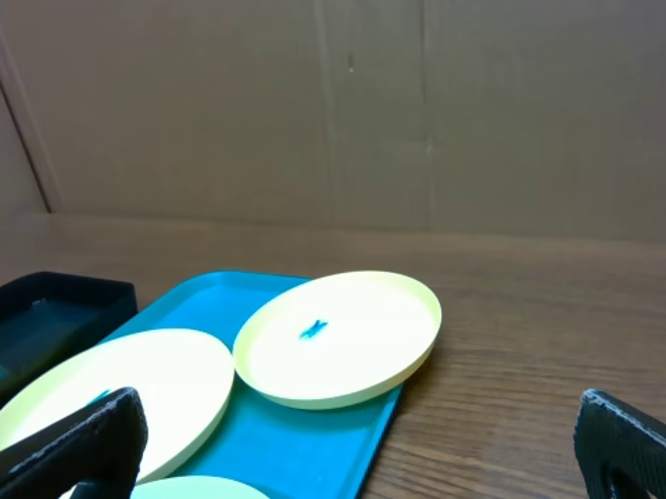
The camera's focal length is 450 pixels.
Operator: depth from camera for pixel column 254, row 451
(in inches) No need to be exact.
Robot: 13in
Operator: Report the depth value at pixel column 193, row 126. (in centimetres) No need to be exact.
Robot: 75cm
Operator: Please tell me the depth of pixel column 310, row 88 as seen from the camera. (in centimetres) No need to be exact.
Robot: 63cm
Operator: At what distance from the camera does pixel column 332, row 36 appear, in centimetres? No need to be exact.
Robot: 59cm
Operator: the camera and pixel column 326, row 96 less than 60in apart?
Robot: yes
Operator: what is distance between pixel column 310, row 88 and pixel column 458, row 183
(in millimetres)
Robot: 246mm
